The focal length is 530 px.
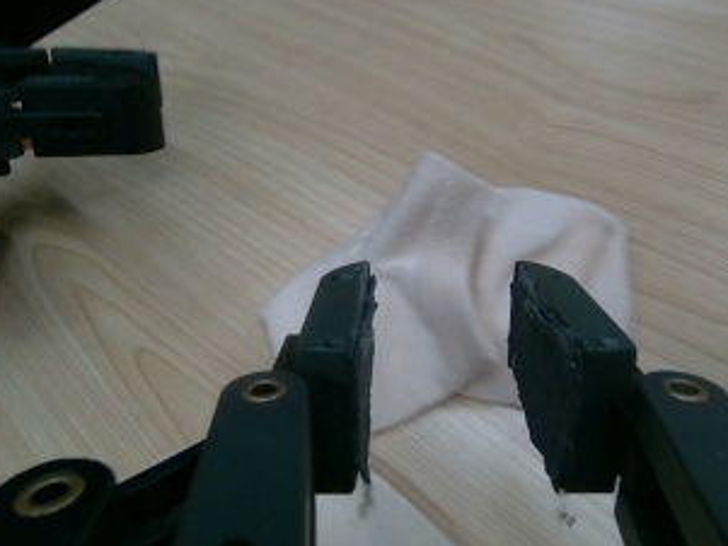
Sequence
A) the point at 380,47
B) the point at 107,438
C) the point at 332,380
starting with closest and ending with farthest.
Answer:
the point at 332,380 → the point at 107,438 → the point at 380,47

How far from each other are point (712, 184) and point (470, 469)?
5.44 inches

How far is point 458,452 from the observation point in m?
0.16

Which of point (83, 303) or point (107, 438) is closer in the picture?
point (107, 438)

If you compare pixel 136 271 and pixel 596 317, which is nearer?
pixel 596 317

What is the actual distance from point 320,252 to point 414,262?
0.04 metres

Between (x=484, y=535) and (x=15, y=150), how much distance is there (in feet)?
0.63

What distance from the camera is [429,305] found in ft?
0.61

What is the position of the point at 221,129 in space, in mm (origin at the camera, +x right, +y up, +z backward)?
(-72, 73, -274)

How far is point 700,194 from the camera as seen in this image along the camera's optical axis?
0.19m

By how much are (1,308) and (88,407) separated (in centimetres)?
7.7

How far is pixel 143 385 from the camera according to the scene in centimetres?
19.6

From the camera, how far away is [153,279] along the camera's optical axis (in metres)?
0.23

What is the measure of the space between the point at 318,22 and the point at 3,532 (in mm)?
311

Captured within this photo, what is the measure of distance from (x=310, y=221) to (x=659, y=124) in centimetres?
15.0

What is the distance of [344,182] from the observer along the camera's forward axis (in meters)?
0.23

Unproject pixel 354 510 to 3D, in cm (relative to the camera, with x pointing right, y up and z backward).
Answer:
(-0.3, -7.0, -15.3)

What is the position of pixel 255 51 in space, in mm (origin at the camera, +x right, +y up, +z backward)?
(-62, 128, -309)

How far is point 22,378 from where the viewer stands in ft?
0.69

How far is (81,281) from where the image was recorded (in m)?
0.23

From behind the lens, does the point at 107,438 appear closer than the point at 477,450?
No

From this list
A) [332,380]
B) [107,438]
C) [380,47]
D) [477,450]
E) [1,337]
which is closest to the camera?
[332,380]

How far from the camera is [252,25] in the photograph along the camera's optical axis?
1.071 ft
